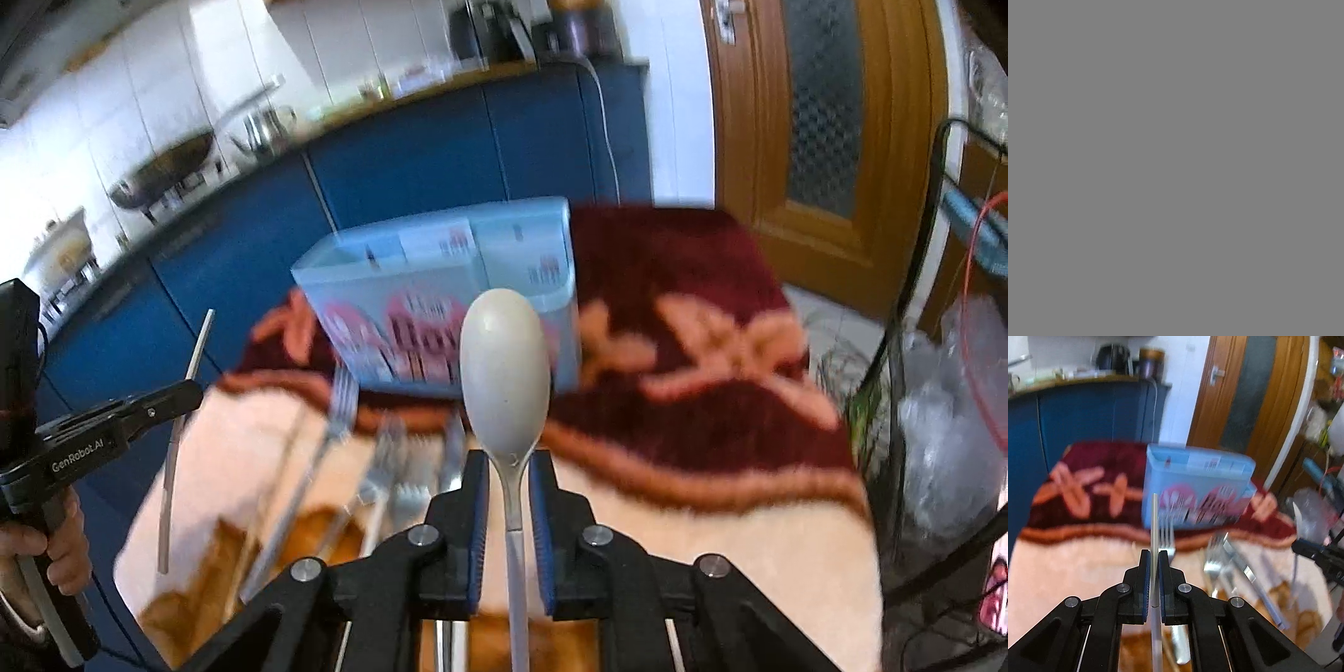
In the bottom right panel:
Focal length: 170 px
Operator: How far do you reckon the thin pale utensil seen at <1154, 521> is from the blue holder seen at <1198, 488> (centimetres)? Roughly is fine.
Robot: 10 centimeters
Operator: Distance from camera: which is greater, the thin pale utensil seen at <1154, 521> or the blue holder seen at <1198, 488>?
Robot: the blue holder
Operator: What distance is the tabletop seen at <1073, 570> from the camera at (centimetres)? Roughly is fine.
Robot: 17 centimeters
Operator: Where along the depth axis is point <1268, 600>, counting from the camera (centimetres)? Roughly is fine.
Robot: 19 centimeters
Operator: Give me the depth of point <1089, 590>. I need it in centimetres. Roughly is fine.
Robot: 16 centimeters
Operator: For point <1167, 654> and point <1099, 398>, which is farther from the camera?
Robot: point <1099, 398>
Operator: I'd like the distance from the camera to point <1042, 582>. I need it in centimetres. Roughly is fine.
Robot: 14 centimeters
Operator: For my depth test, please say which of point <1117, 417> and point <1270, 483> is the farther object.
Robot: point <1270, 483>
